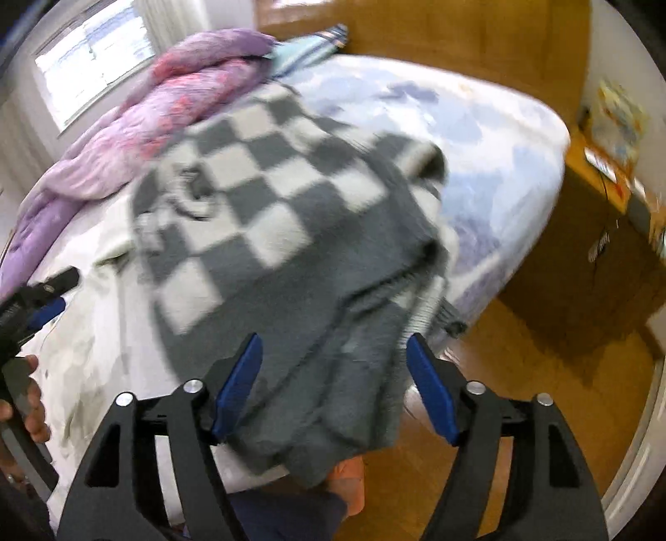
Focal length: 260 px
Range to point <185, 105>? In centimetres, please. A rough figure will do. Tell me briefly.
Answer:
I'd estimate 55cm.
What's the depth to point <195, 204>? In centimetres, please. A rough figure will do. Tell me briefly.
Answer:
Looks like 20cm.
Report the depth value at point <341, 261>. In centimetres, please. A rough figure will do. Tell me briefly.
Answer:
Roughly 19cm from the viewpoint.
